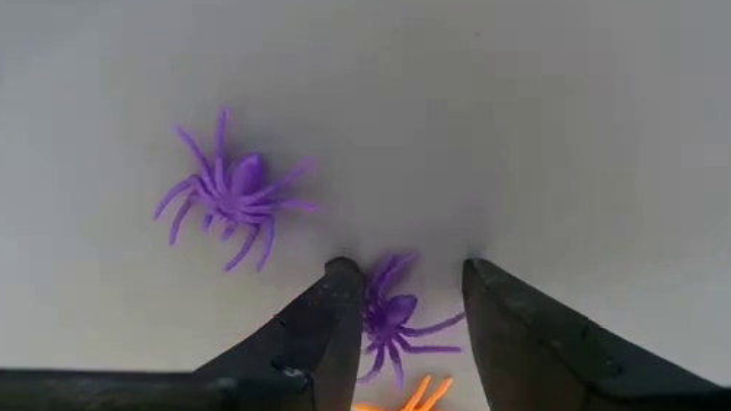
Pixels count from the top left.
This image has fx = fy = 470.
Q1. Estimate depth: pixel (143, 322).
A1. Pixel (143, 322) sits about 10.8 cm away.

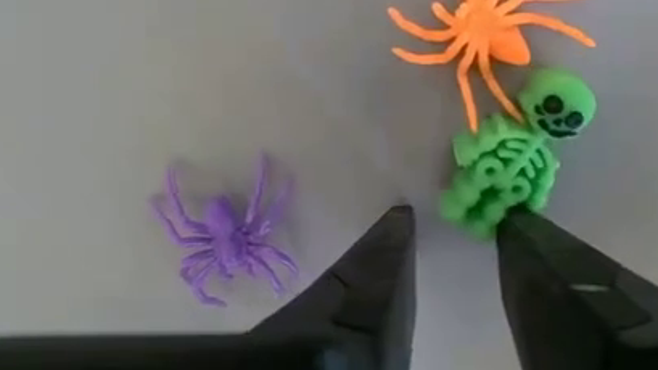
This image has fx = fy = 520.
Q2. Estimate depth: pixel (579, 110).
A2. Pixel (579, 110) sits about 8.5 cm away.

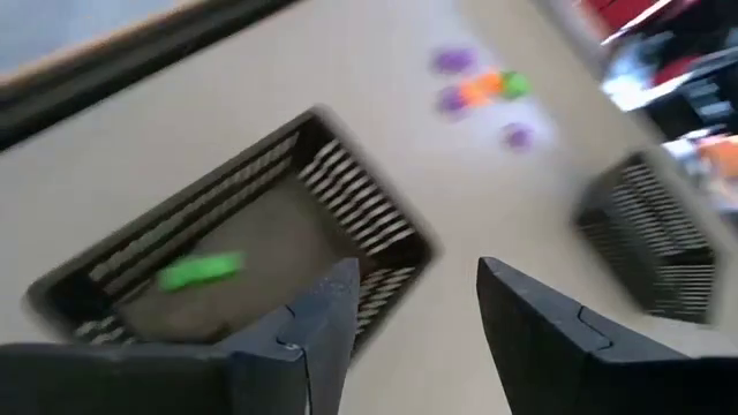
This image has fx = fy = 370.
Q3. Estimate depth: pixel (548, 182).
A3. Pixel (548, 182) sits about 37.5 cm away.

